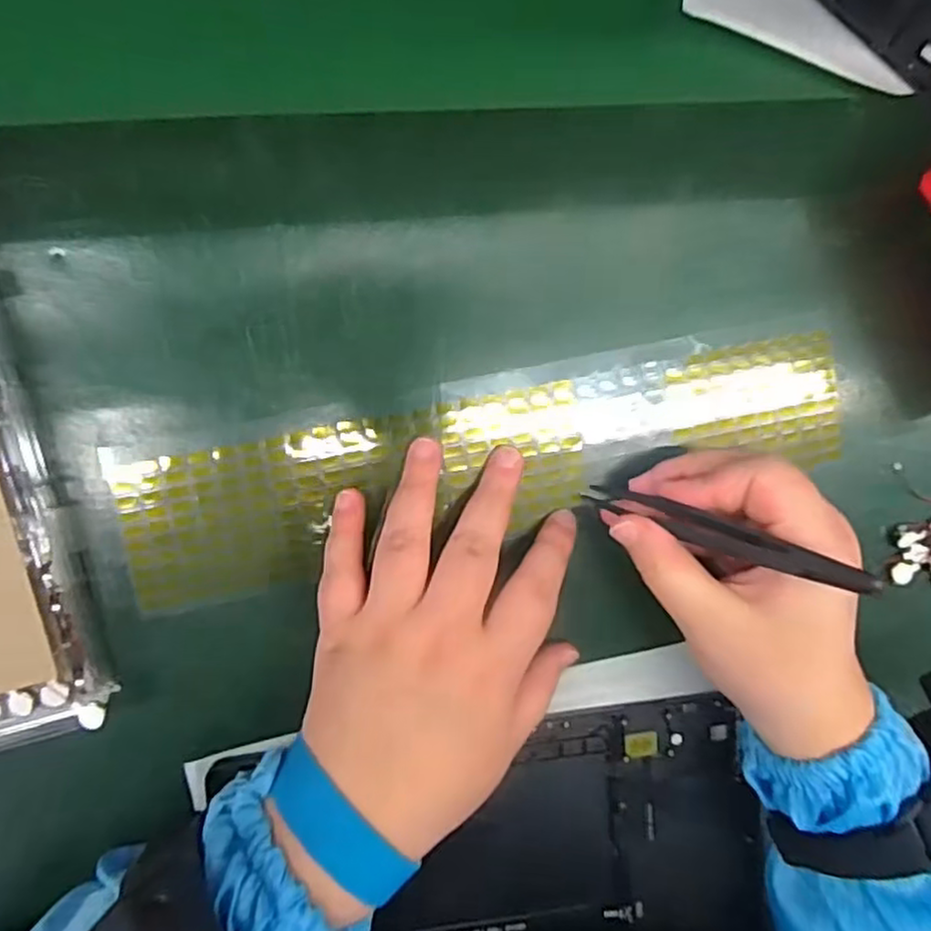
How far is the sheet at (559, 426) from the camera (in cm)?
29.3
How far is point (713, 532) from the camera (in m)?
0.256
